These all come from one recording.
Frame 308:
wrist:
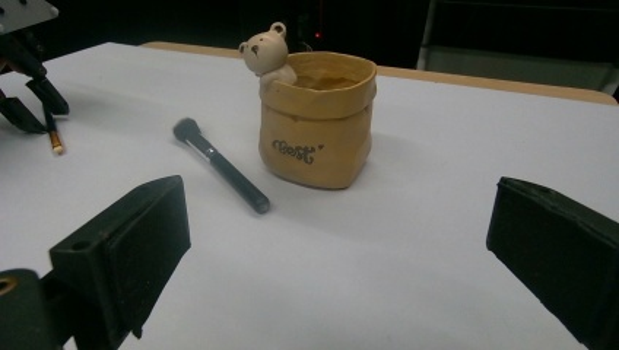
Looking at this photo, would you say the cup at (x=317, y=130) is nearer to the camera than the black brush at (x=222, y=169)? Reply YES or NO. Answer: YES.
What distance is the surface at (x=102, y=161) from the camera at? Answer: Around 27.7 centimeters.
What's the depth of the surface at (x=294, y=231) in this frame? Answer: Around 20.2 centimeters.
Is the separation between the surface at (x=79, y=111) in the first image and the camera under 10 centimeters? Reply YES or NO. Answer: NO.
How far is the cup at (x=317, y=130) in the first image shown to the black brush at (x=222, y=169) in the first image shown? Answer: Around 8.6 centimeters.
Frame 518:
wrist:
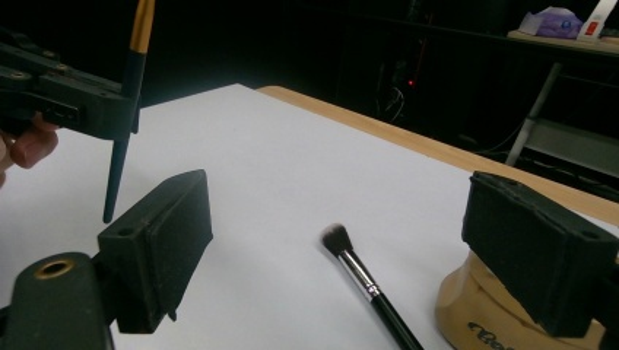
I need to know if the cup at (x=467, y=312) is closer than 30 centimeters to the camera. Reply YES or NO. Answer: YES.
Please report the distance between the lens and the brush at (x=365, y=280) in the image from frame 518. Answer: Around 23.3 centimeters.
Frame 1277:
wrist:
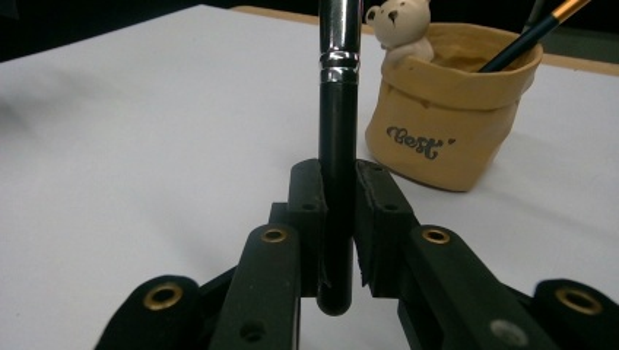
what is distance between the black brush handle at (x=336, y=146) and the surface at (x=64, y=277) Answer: Around 17.0 centimeters.
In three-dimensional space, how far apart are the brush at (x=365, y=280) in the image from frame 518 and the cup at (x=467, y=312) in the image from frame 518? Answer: Around 7.1 centimeters.
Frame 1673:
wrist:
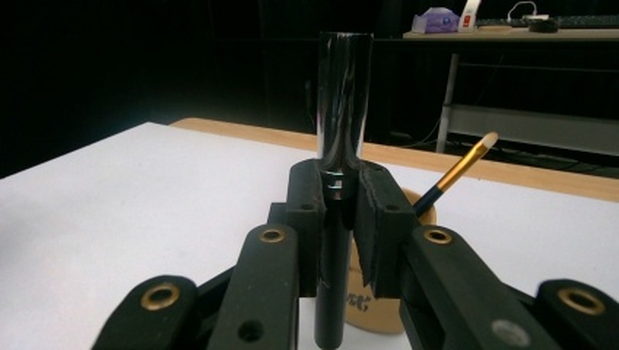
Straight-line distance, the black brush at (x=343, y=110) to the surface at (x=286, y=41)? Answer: Around 123.6 centimeters.
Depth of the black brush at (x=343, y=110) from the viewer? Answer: Around 8.2 centimeters.
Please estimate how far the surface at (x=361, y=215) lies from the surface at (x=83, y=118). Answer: Around 134.1 centimeters.
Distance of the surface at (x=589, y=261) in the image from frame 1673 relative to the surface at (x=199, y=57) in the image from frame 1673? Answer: Around 154.6 centimeters.
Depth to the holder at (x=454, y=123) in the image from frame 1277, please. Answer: Around 16.2 centimeters.
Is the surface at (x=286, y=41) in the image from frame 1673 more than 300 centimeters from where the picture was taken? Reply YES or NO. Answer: NO.
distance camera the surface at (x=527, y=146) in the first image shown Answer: Around 26.7 centimeters.
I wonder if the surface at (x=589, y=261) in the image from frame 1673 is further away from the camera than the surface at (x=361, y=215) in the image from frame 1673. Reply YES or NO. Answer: YES.
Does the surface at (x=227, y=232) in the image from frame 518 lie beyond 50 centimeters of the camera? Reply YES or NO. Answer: NO.
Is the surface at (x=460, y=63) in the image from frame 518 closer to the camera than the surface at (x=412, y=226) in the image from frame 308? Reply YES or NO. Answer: NO.
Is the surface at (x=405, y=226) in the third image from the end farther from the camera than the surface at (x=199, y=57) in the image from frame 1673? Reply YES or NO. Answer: NO.
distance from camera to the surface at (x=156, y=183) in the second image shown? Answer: Around 34.3 centimeters.
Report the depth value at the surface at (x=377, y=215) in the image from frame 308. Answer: Around 20.9 centimeters.
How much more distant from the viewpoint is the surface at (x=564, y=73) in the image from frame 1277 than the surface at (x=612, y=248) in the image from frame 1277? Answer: Around 15.0 centimeters.
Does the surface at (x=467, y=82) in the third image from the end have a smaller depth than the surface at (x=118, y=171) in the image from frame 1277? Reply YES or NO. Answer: NO.
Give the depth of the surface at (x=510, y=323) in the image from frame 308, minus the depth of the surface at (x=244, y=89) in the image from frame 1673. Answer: -139.6 centimeters.
